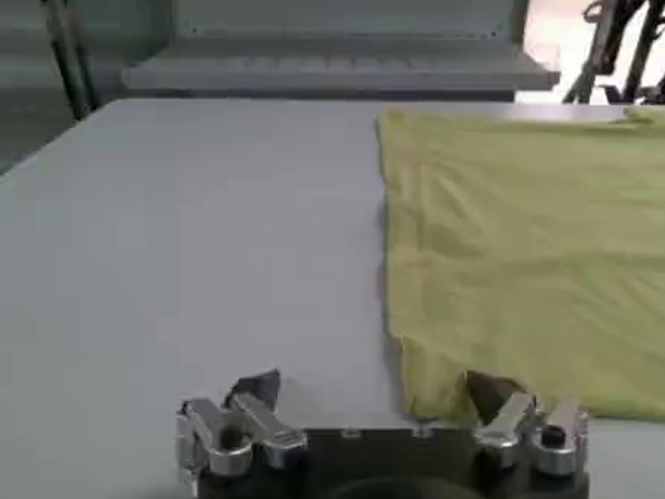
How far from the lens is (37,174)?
0.430 metres

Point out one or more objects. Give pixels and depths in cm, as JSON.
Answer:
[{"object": "T-shirt", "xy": [613, 251], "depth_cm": 31.2}]

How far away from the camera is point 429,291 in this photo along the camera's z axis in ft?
0.910

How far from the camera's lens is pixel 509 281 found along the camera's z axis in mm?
286

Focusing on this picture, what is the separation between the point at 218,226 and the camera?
1.141 feet

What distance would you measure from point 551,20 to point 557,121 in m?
0.966

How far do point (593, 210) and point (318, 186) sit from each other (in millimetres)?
212

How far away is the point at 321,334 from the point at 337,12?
1.210m

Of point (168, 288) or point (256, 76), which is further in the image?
point (256, 76)

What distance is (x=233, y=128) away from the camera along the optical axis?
524 mm

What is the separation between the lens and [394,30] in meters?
1.292

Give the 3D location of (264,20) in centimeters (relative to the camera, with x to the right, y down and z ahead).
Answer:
(-17.3, -59.2, 128.6)

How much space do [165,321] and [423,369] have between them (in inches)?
5.38

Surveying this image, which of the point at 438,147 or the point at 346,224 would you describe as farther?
the point at 438,147

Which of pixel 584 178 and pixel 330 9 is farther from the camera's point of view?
pixel 330 9

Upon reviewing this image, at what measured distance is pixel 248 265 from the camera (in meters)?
0.305

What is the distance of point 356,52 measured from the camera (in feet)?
3.776

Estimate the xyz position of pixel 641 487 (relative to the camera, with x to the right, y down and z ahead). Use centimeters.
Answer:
(11.7, 9.0, 17.7)
